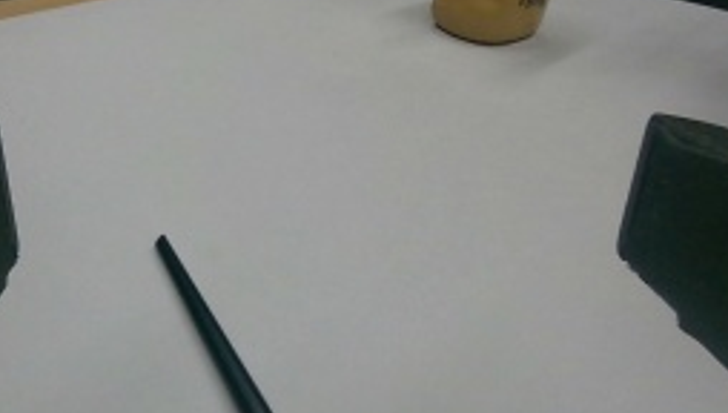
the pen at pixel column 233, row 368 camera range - 187 mm
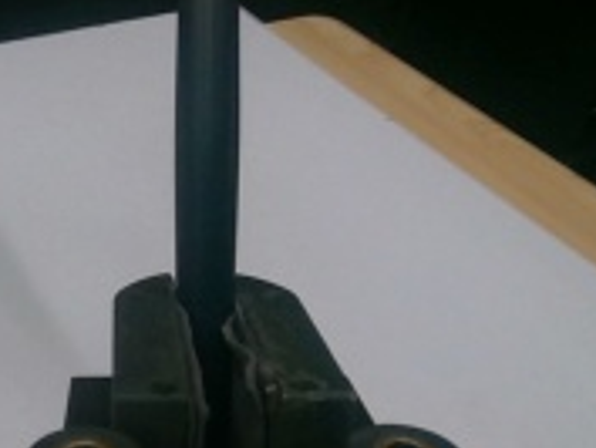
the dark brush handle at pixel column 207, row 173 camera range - 90 mm
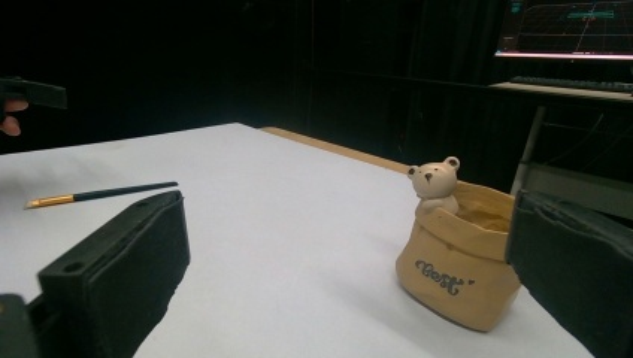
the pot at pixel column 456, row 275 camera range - 207 mm
